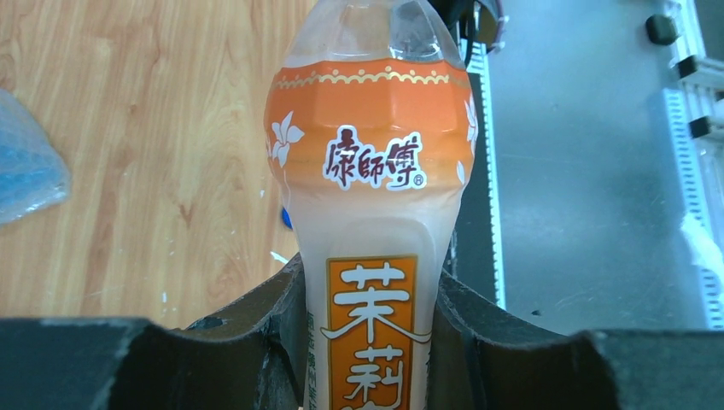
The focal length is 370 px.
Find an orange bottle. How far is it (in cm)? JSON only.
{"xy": [370, 121], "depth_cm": 7.6}
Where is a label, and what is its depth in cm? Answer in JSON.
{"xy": [370, 335], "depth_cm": 9.4}
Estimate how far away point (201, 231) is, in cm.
33.8
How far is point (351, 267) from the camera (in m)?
0.086
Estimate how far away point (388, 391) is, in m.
0.098
